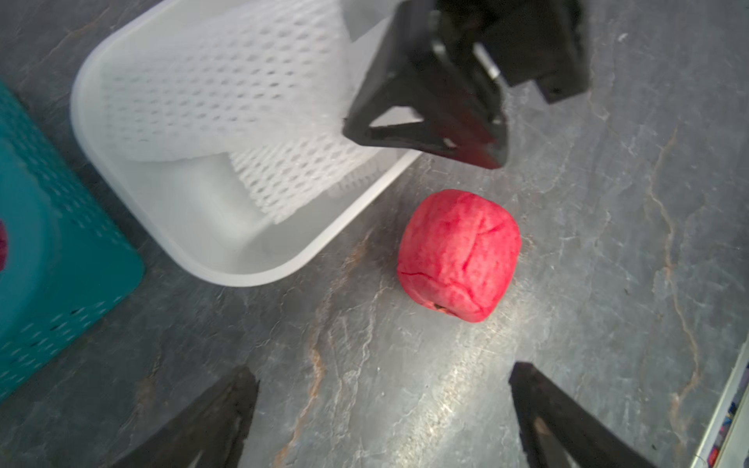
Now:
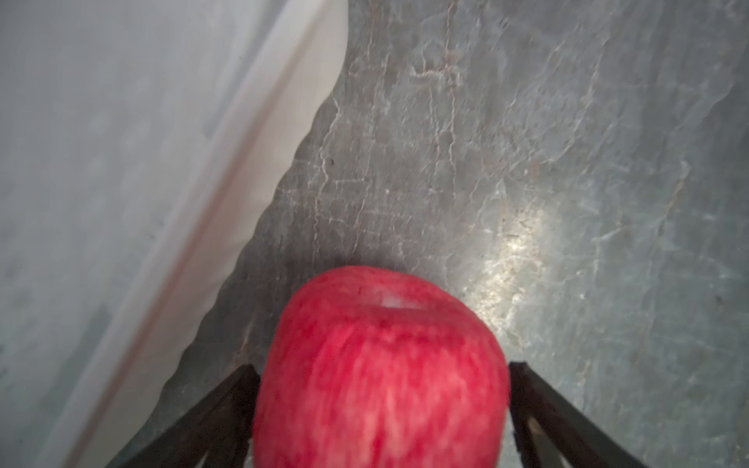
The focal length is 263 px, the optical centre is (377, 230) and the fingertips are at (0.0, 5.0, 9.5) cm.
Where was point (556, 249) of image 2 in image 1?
[540, 239]
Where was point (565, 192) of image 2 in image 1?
[547, 210]
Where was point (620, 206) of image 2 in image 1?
[575, 225]
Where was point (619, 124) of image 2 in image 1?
[576, 185]
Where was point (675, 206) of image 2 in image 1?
[603, 234]
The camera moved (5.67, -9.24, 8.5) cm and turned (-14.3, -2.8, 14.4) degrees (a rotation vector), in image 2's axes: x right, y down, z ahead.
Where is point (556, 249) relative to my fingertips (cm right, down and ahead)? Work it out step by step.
In image 1: (540, 239)
Lens distortion: small
Corrected for the turn = (540, 239) rotated by (14.3, 2.8, -14.4) degrees = (554, 126)
Parallax in y = 126 - 249 = -123 px
Pixels from centre = 126 - 230 = -104 px
Depth = (focal length * move down - pixels from centre * move ahead) / parallax = (263 * (-9.24) - (-104) * 8.5) / (-123) = (-2430.12 - (-884)) / (-123) = -1546.12 / (-123) = 12.6 cm
Right of the camera = (x - centre x) * depth / focal length = (556 - 377) * 12.6 / 263 = 8.6 cm
Down from the camera = (y - centre y) * depth / focal length = (249 - 230) * 12.6 / 263 = 0.9 cm
From the fingertips = (right, down, depth) - fingertips = (8.6, 0.9, 12.6) - (0.0, 5.0, 9.5) = (8.6, -4.1, 3.1) cm
Between the fingers? no
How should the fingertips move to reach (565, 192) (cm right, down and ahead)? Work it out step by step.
In image 1: (547, 210)
Lens distortion: small
Corrected for the turn = (547, 210) rotated by (14.3, 2.8, -14.4) degrees = (559, 90)
Parallax in y = 90 - 192 = -102 px
Pixels from centre = 90 - 230 = -140 px
Depth = (focal length * move down - pixels from centre * move ahead) / parallax = (263 * (-9.24) - (-140) * 8.5) / (-102) = (-2430.12 - (-1190)) / (-102) = -1240.12 / (-102) = 12.2 cm
Right of the camera ~ 8.7 cm
Down from the camera ~ -1.6 cm
From the fingertips = (right, down, depth) - fingertips = (8.7, -1.6, 12.2) - (0.0, 5.0, 9.5) = (8.7, -6.6, 2.7) cm
Between the fingers? no
